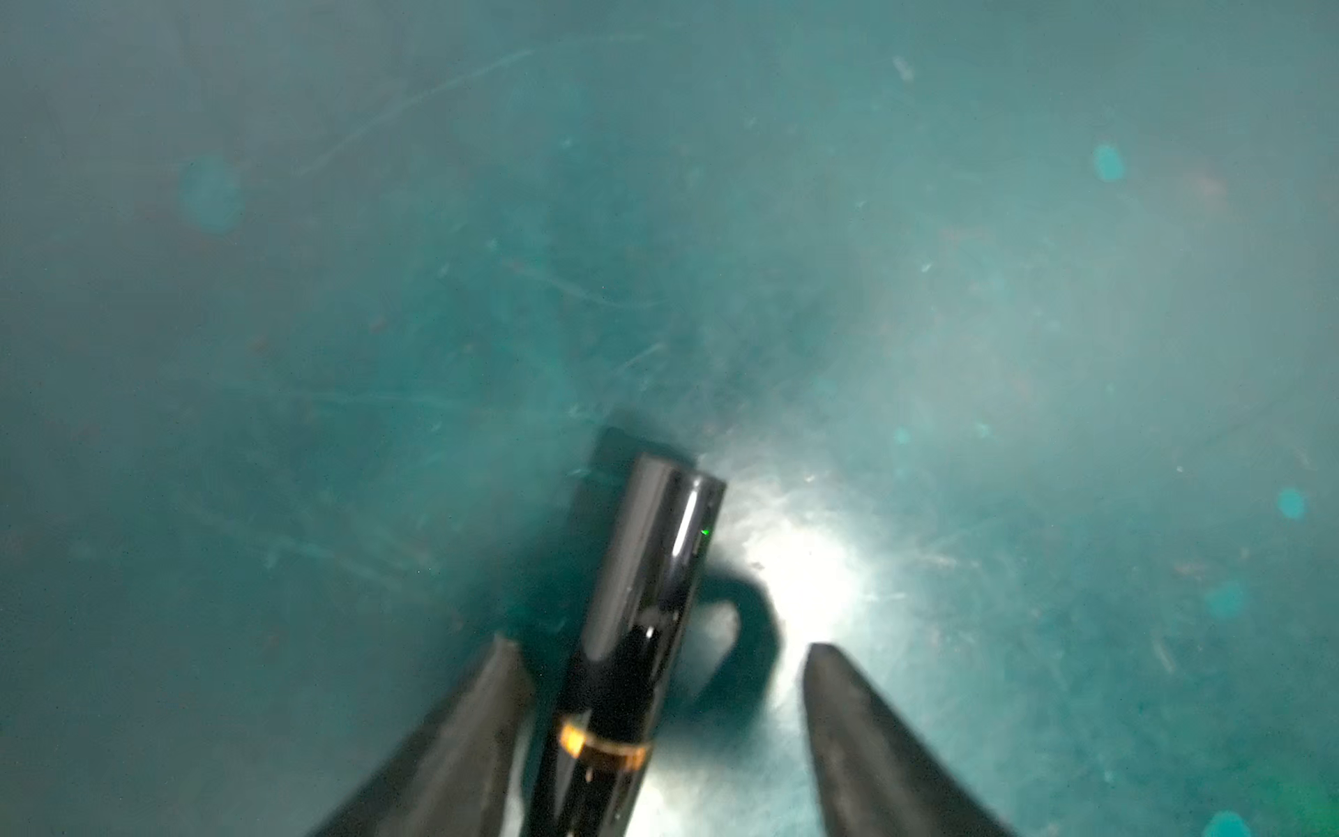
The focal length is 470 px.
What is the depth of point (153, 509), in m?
0.086
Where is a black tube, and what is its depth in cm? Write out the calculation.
Position in the image: (597, 745)
Edge pixels: (579, 643), (671, 669)
Size in pixels = √((671 − 579)² + (669 − 643)²) = 96 px
True size ≈ 1.8 cm
Distance from the camera = focal length × true size / size in pixels = 470 × 1.8 / 96 = 8.8 cm
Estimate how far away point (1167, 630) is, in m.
0.123
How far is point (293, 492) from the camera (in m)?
0.090
